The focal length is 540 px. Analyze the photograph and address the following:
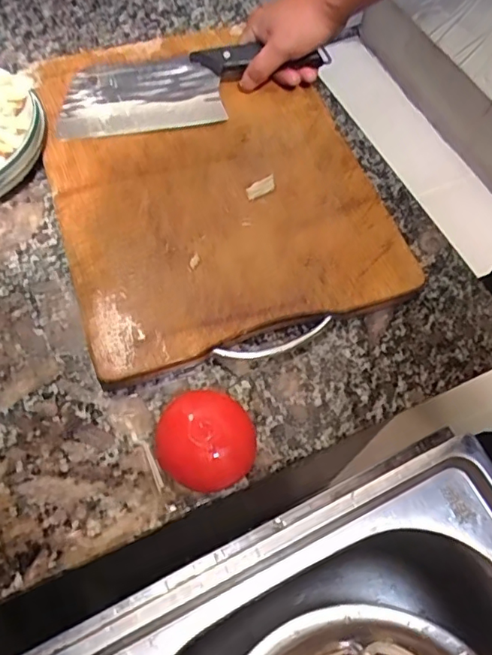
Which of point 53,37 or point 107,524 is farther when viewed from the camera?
point 53,37

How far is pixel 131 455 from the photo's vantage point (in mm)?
417

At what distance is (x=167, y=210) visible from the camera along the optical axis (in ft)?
1.635

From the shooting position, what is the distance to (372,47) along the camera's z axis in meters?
1.749

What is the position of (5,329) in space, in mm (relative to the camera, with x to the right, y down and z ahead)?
(-205, 1, 460)

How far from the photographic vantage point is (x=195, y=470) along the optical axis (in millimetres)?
377

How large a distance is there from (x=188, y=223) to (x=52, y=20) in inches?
14.21

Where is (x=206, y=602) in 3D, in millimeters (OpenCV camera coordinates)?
(-28, 197, 388)

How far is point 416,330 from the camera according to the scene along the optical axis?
18.70 inches

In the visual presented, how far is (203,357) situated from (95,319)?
9.4cm

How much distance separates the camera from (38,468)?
0.409 metres

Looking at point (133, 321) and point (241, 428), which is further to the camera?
point (133, 321)

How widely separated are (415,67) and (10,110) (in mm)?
1406

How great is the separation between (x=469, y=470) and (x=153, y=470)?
25.2 cm

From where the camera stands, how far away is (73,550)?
1.265ft

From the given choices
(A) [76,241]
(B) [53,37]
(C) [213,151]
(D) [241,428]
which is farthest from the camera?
(B) [53,37]

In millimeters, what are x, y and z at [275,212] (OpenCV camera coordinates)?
(27, -108, 501)

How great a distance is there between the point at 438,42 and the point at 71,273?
142.7 centimetres

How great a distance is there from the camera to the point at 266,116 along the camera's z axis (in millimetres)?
556

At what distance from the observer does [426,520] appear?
0.420m

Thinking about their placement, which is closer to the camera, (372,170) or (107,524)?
(107,524)

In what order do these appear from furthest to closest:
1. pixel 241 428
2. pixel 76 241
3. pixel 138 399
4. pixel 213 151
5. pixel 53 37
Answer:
pixel 53 37 > pixel 213 151 > pixel 76 241 > pixel 138 399 > pixel 241 428

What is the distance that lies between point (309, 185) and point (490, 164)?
3.719ft
